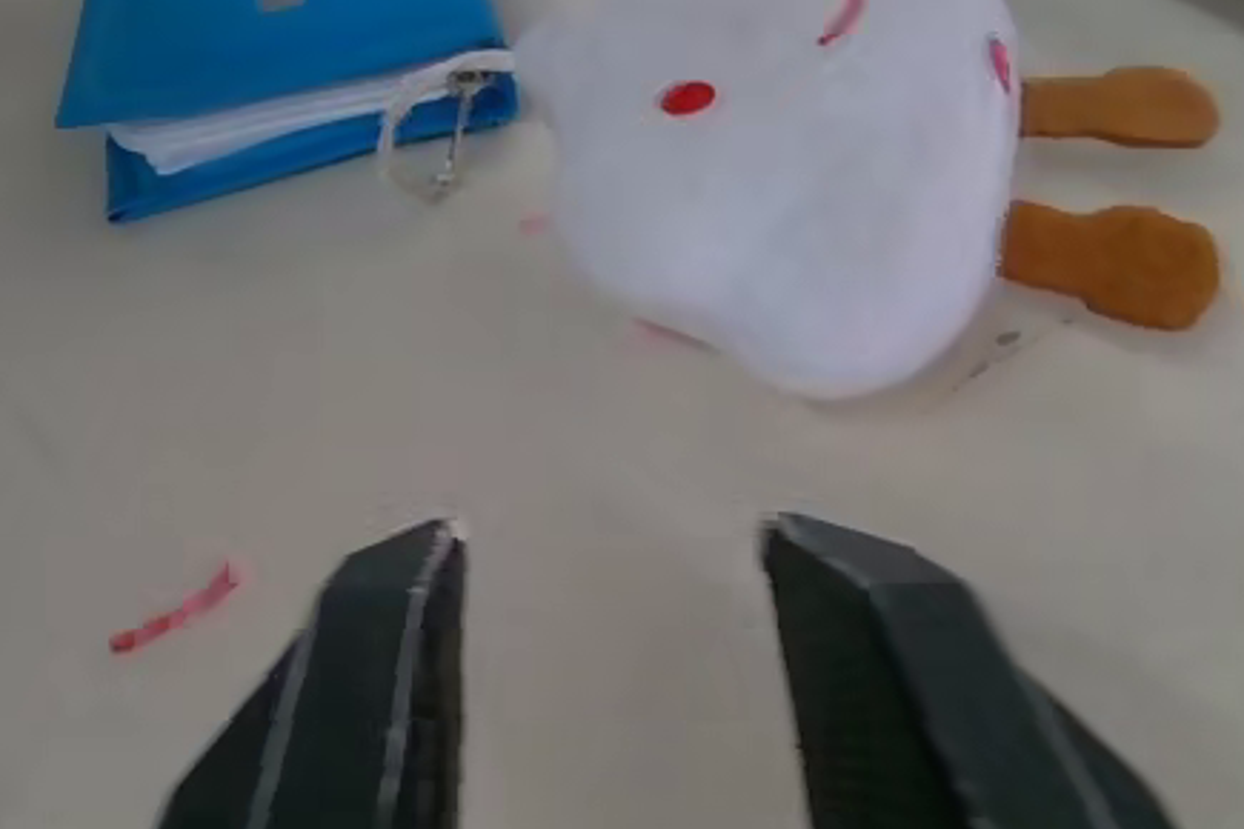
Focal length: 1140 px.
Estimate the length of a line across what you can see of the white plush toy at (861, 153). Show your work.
Physical span ≈ 10.8 cm
Opposite edges: (552, 219), (1195, 83)
Span in pixels = √((1195 - 552)² + (219 - 83)²) = 657 px
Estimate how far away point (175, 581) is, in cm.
17.2
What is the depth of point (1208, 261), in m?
0.161
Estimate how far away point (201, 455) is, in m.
0.188
